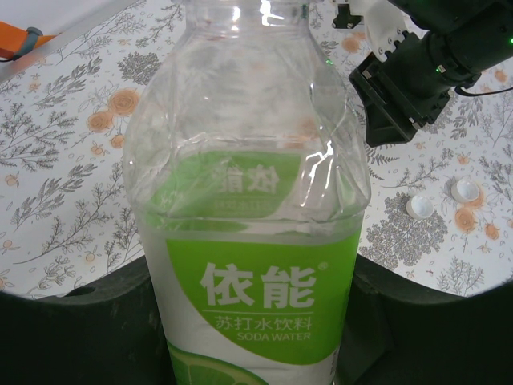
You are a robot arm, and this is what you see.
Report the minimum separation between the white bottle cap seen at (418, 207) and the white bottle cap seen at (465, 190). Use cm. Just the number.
3.6
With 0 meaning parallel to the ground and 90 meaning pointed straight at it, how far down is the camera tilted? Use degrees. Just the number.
69
